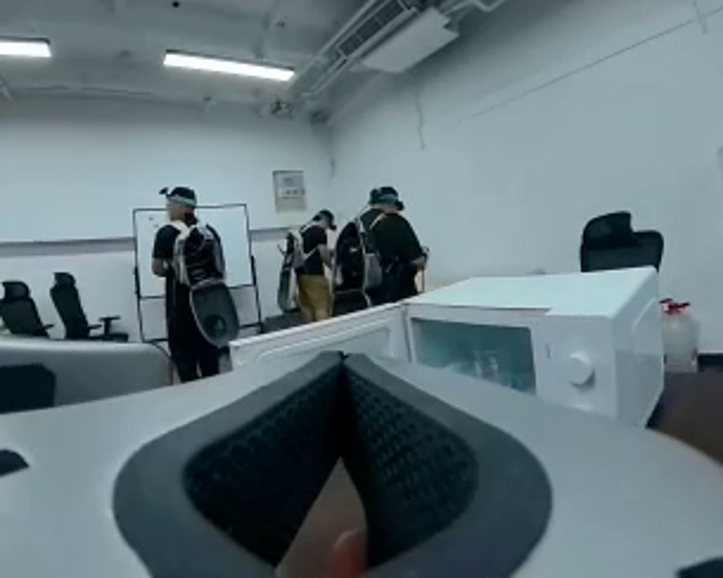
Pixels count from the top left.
Prompt: The microwave near [546, 330] — depth? I need it in m. Roughly is fine. Number only.
Response: 0.5

Prompt: Determine whether the spot at pixel [96, 164] or the spot at pixel [669, 290] is closer to the camera.
Response: spot at pixel [669, 290]

Prompt: With the spot at pixel [520, 43] as zero, what's the depth of the spot at pixel [122, 105]? I need it in m. Roughly is fine. Number only.
Response: 0.9

